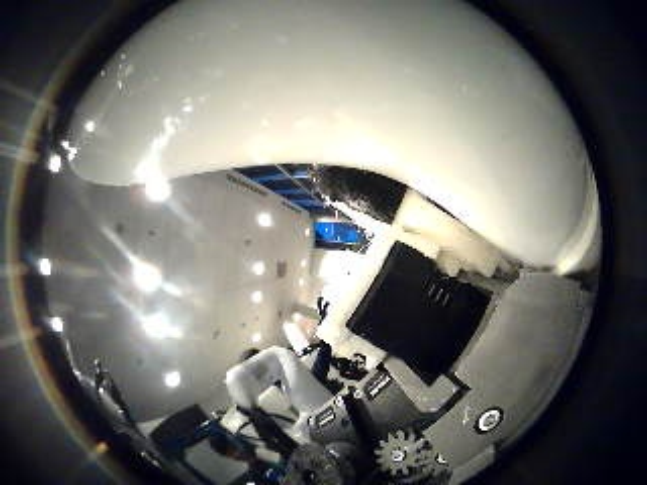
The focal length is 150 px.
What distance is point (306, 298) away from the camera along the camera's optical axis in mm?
6370

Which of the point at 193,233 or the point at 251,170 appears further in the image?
the point at 251,170

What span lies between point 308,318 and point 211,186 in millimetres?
5621

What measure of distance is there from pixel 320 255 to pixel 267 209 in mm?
3286

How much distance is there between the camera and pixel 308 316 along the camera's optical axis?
5.86 m

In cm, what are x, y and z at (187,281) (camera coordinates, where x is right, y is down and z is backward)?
(-274.4, 86.3, -239.2)

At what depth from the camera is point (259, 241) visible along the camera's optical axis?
4239mm

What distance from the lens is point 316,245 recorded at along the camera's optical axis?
7.14m

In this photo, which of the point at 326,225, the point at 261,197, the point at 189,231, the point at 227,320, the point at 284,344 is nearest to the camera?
the point at 189,231

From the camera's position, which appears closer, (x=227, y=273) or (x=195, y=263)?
(x=195, y=263)

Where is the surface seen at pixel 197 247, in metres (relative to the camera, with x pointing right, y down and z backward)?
(-2.602, 0.168, -2.627)

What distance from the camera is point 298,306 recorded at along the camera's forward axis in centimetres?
613.2

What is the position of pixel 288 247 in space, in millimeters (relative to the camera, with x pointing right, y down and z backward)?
(-1229, 292, -5456)

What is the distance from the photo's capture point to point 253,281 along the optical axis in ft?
13.28

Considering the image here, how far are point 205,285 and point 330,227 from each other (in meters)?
5.26

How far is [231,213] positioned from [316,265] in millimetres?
4298

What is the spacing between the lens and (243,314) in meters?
3.67

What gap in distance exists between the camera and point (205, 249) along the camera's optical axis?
2.79 m

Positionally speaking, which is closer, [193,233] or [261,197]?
[193,233]

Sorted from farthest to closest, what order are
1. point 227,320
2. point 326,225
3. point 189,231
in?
point 326,225
point 227,320
point 189,231

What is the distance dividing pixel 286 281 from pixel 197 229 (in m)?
3.50

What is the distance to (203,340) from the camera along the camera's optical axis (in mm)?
2516

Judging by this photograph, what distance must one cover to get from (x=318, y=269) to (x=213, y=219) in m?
4.68
